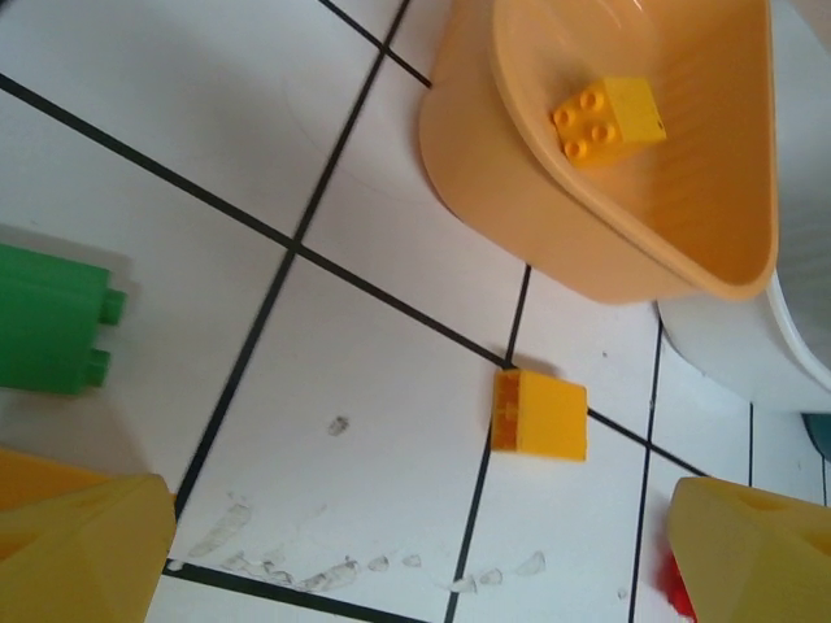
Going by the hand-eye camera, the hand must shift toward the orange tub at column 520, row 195 up.
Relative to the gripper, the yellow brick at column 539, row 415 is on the right.
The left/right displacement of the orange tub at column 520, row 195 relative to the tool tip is 3 cm right.
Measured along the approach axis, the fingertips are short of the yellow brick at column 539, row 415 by 9 cm.
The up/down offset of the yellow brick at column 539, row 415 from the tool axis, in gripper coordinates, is 5 cm down.
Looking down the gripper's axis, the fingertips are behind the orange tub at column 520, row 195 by 11 cm.
